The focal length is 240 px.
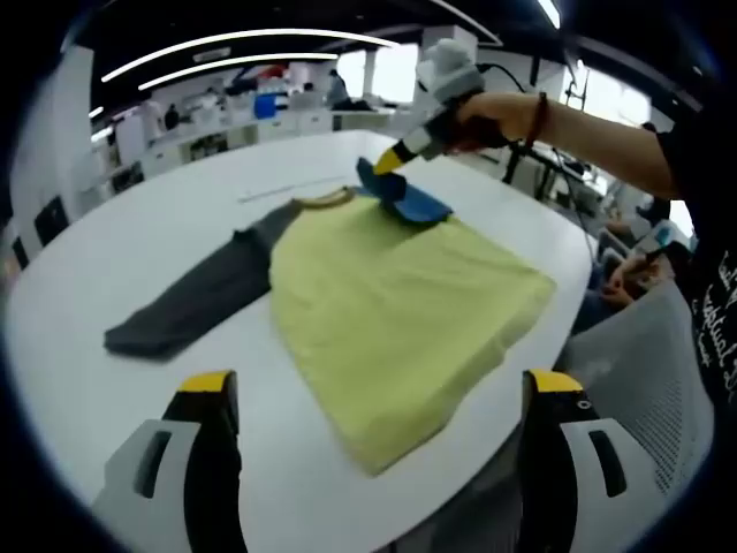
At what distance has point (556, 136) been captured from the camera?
0.177 meters

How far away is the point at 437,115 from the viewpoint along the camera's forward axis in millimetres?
222

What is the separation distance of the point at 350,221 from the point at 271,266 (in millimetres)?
153

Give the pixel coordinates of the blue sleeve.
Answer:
[409,198]

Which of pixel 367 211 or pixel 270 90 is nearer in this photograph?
pixel 367 211

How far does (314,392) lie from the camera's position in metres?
0.184

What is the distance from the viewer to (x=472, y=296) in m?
0.284

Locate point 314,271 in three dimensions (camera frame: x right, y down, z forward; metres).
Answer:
(-0.076, 0.000, 0.289)

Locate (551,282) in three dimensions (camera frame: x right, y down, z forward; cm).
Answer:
(27.6, 1.9, 32.0)

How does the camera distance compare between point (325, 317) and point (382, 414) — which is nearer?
point (382, 414)

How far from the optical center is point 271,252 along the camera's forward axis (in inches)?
12.21

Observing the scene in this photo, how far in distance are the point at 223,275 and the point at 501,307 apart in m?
0.352

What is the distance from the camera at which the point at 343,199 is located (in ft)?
1.449

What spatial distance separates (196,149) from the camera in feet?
10.114

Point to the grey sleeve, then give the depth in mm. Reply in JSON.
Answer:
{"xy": [190, 307], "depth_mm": 226}

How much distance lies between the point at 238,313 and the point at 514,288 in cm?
34.7

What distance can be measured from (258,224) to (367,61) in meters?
6.159

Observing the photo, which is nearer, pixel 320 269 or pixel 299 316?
pixel 299 316

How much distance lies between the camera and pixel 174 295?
0.766 ft
